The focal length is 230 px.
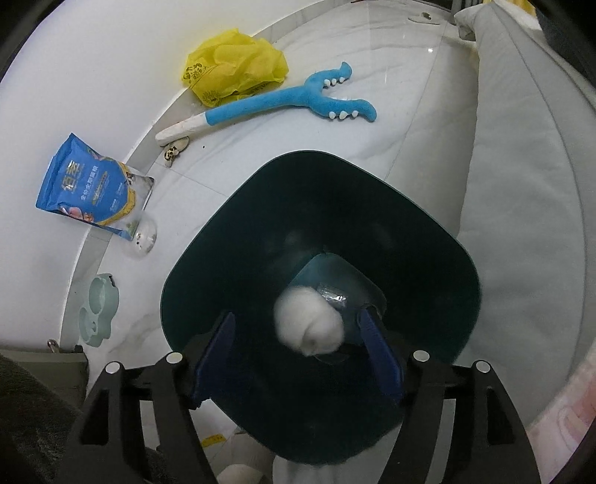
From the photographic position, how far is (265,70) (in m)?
0.521

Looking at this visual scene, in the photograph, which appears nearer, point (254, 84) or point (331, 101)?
point (331, 101)

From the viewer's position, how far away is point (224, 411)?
14.2 cm

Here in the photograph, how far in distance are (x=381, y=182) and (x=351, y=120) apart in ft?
1.521

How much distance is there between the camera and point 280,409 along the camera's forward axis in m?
0.190

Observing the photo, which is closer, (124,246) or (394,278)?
(394,278)

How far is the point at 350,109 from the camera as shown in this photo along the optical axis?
49.6 centimetres

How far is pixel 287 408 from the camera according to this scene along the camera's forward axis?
19.6 centimetres

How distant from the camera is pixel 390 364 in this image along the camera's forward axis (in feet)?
0.232

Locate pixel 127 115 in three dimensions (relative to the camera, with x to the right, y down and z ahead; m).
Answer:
(-0.525, -0.420, 0.464)

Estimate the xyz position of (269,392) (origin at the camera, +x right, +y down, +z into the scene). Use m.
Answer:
(-0.030, 0.153, 0.214)

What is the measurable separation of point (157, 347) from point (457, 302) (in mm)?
630

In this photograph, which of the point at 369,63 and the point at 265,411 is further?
the point at 369,63

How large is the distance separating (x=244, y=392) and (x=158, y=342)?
44.1 cm

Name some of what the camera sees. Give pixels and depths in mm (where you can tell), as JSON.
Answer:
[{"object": "bin", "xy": [261, 209], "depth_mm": 222}, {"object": "blurred white paper wad", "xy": [307, 328]}, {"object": "crumpled clear wrapper", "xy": [332, 294]}, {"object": "green bowl", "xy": [99, 309]}, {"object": "blue food pouch", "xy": [93, 186]}]

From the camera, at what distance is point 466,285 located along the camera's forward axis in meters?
0.142

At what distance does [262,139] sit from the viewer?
1.821 feet

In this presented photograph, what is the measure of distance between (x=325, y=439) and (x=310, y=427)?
0.026 m
